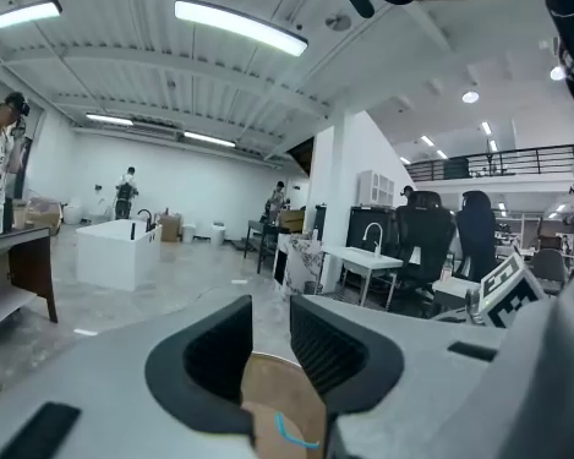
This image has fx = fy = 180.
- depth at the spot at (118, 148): 3.27 metres
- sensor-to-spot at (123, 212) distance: 3.10 metres
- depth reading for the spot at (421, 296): 1.65 metres
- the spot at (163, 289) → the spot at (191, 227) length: 2.84 metres
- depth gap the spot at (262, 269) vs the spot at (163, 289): 1.49 metres
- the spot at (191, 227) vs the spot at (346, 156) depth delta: 2.08 metres
